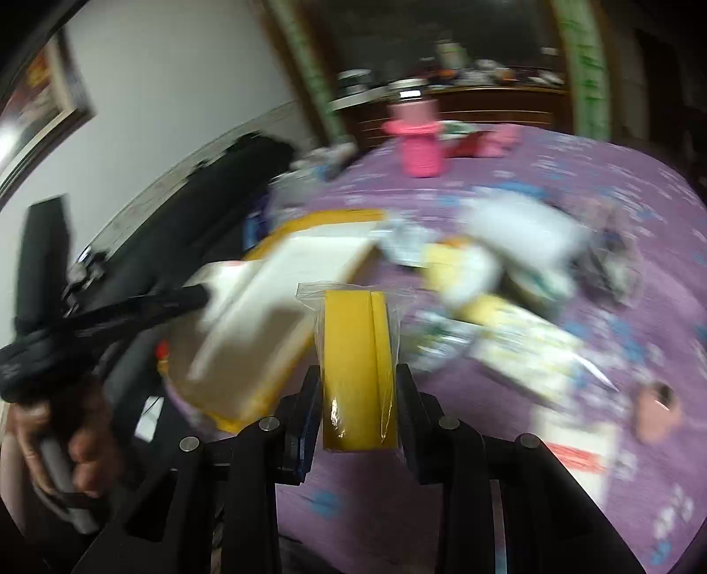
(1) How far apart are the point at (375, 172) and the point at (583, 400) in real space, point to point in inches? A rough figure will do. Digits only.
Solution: 21
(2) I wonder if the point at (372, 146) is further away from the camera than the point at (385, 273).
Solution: Yep.
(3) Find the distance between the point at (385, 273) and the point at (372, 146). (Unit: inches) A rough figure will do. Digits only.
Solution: 52
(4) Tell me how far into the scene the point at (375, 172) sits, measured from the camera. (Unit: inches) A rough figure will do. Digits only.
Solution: 20
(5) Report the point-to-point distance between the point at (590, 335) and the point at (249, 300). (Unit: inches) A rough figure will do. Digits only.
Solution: 15
